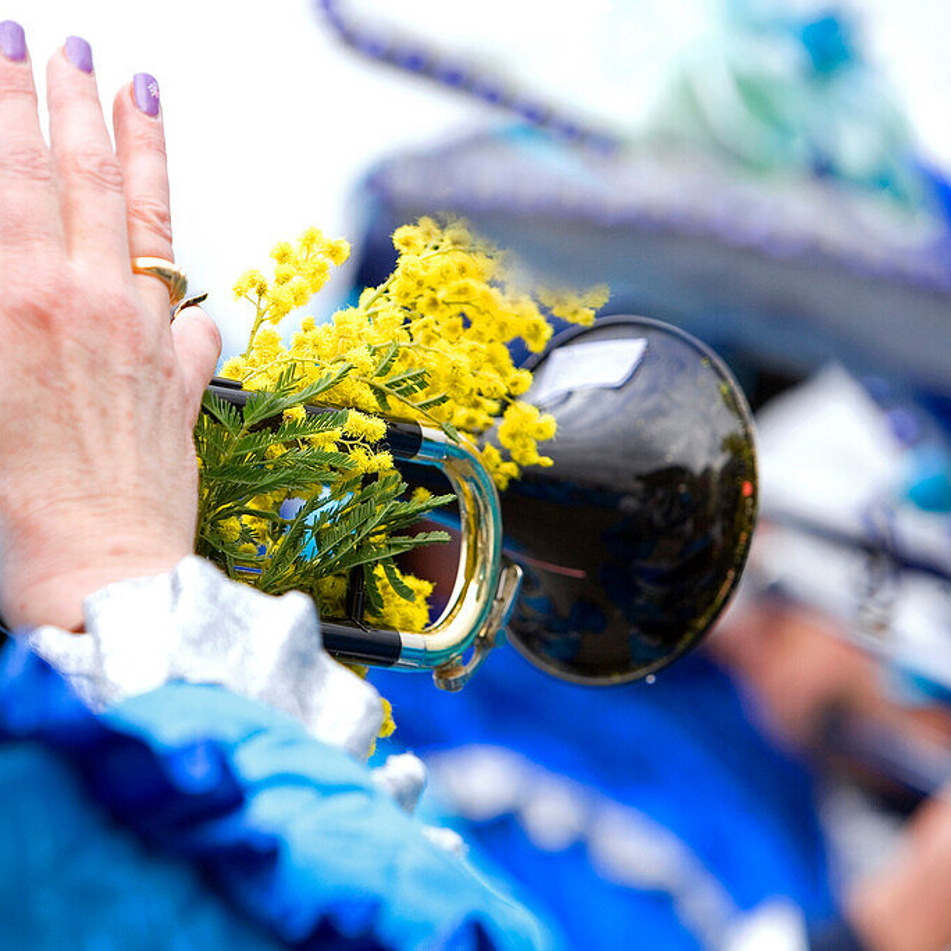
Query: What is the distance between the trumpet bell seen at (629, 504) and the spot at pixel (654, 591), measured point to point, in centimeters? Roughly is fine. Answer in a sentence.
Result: As the crow flies, the trumpet bell seen at (629, 504) to the spot at pixel (654, 591) is 3 cm.
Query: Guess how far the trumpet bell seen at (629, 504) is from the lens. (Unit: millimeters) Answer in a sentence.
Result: From where the picture was taken, the trumpet bell seen at (629, 504) is about 467 mm away.
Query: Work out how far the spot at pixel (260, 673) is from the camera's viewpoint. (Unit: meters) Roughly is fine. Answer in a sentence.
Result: From where the picture was taken, the spot at pixel (260, 673) is about 0.27 m away.
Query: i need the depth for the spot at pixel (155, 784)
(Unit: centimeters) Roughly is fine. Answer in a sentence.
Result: From the lens, the spot at pixel (155, 784) is about 22 cm away.
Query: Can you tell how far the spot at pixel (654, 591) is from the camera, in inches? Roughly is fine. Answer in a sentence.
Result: Measured from the camera, the spot at pixel (654, 591) is 19 in away.
